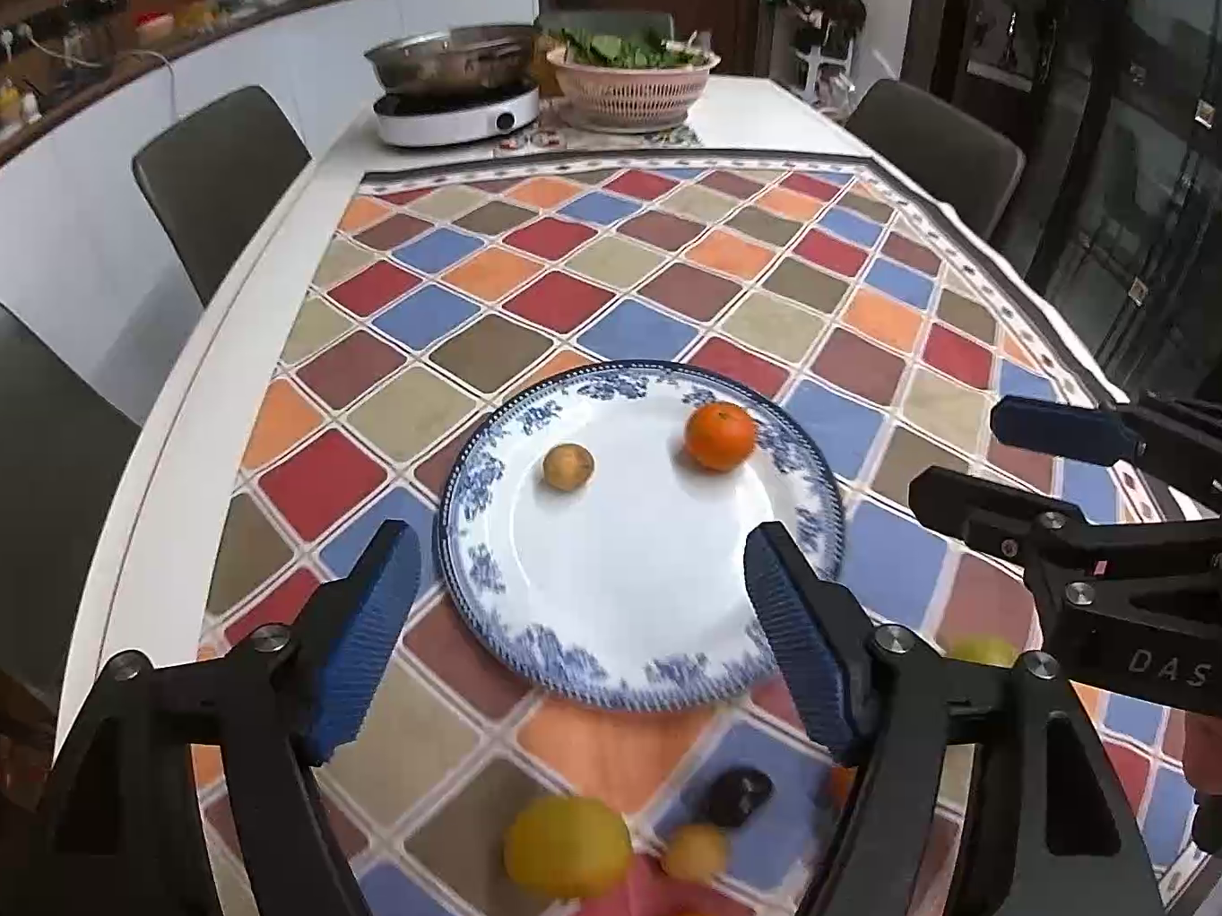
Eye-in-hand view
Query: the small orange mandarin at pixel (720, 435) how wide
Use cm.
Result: around 4.0cm
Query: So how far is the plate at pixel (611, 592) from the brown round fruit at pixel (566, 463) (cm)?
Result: around 7.4cm
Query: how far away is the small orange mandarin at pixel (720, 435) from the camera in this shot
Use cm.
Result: around 29.9cm
